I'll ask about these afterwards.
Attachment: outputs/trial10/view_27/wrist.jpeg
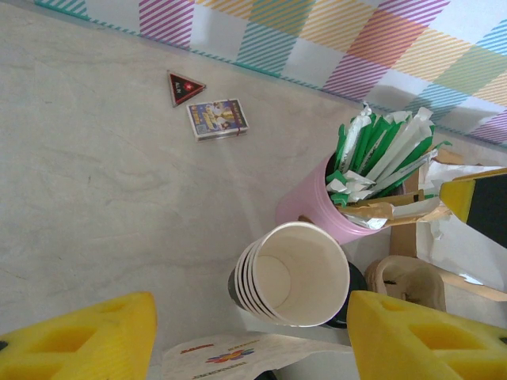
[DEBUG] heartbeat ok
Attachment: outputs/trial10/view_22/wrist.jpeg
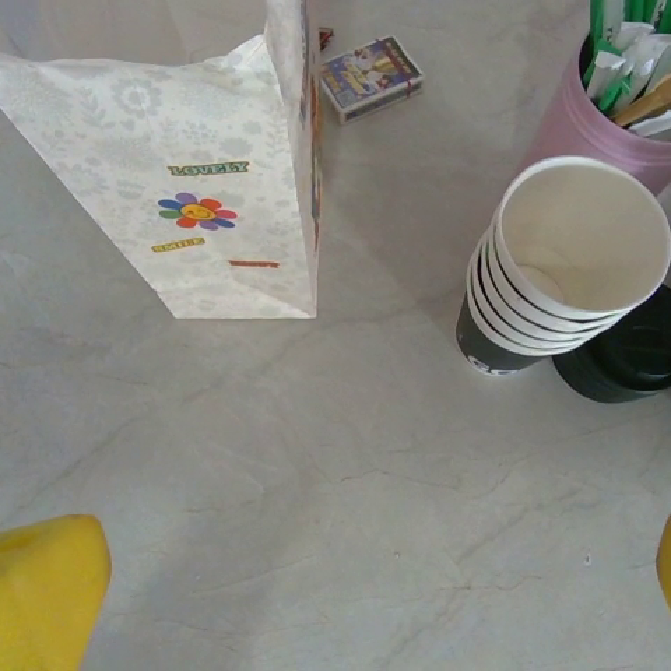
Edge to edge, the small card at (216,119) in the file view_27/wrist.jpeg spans 3.4 in.
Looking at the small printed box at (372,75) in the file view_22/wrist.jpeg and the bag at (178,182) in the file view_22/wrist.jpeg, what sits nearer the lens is the bag.
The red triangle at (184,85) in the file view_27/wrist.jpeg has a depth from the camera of 20.0 in.
